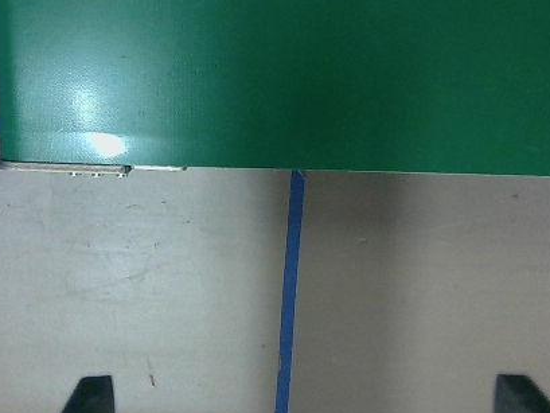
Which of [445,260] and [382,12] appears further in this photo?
[445,260]

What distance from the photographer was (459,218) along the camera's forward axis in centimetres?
46.7

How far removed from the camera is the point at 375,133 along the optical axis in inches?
14.78

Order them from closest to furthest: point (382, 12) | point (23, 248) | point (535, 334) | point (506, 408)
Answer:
point (506, 408)
point (382, 12)
point (23, 248)
point (535, 334)

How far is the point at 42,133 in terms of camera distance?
0.367 meters

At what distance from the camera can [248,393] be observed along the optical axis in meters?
0.501

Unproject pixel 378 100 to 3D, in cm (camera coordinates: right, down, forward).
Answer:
(6.2, -6.4, 37.0)

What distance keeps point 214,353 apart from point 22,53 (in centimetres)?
26.3

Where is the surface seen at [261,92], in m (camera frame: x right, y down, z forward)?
(-0.008, -0.068, 0.366)

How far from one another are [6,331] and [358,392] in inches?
10.88

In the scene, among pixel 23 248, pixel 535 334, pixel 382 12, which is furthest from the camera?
pixel 535 334

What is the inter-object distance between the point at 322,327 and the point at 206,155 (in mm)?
185

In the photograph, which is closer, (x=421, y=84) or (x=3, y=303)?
(x=421, y=84)

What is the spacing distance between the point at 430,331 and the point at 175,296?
19.8 cm

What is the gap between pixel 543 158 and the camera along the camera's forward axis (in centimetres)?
38.4

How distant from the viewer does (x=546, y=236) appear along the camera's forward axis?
474 millimetres

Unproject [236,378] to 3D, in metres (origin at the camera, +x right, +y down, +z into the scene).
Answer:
(-0.031, 0.134, 0.497)

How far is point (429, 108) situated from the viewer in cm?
37.3

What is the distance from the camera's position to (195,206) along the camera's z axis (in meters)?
0.457

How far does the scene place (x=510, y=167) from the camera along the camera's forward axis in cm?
38.5

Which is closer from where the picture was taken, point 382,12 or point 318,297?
point 382,12

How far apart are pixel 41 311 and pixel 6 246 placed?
0.056 m

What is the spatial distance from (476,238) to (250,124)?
0.207 meters
